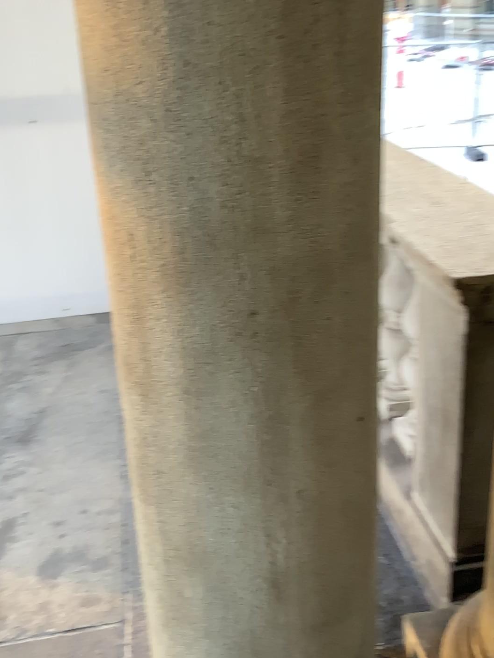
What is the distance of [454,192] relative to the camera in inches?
77.5

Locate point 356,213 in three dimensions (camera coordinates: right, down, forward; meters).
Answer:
(0.15, -0.15, 0.98)

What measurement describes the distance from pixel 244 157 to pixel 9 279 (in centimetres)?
319

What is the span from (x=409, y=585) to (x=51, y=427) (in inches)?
60.6

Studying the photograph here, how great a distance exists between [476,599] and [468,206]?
3.01 ft

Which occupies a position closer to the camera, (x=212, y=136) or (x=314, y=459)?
(x=212, y=136)

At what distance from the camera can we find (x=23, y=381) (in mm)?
3280

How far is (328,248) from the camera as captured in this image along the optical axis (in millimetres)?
948

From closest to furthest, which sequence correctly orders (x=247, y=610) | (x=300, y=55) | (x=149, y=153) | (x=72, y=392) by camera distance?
1. (x=300, y=55)
2. (x=149, y=153)
3. (x=247, y=610)
4. (x=72, y=392)

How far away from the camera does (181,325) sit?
3.19 feet

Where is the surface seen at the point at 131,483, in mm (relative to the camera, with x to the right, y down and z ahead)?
(-176, 237, 1170)

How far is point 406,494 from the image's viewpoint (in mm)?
2158

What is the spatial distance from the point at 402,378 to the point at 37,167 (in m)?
2.20

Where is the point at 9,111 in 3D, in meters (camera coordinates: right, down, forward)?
(-1.13, -1.03, 3.48)

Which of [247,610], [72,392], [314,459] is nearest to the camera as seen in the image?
[314,459]

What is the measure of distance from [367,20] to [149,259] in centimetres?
40

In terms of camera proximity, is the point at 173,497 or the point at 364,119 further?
the point at 173,497

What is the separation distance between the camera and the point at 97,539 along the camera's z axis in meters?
2.32

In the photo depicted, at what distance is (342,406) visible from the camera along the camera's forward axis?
107cm

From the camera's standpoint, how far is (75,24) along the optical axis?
35.4 inches

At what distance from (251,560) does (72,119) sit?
292 cm

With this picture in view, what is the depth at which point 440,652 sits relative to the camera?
168cm
